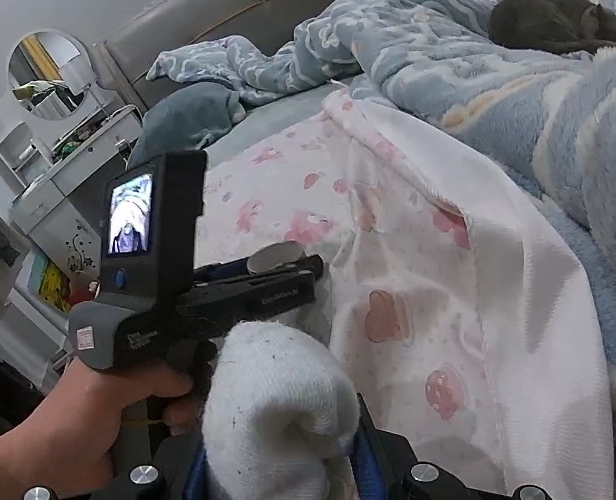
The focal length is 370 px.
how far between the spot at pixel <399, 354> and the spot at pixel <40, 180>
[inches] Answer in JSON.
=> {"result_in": 69.8}
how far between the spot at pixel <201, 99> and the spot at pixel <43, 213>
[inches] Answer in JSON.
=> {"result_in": 40.5}
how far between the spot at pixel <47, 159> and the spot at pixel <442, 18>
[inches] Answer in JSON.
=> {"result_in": 71.5}
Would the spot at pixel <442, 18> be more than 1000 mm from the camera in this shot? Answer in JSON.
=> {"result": false}
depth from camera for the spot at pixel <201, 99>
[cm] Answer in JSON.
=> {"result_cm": 97.6}
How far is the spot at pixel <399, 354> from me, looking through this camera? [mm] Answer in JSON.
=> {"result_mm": 193}
